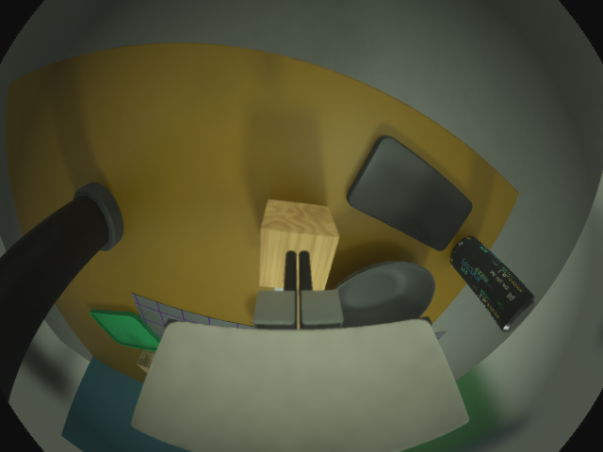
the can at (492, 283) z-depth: 161 mm
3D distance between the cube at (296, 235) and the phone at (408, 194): 122 mm
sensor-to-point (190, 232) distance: 208 mm
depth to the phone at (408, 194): 190 mm
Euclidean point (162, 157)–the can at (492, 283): 367 mm
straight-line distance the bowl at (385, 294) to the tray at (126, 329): 499 mm
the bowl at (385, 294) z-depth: 261 mm
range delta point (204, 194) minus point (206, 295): -64 mm
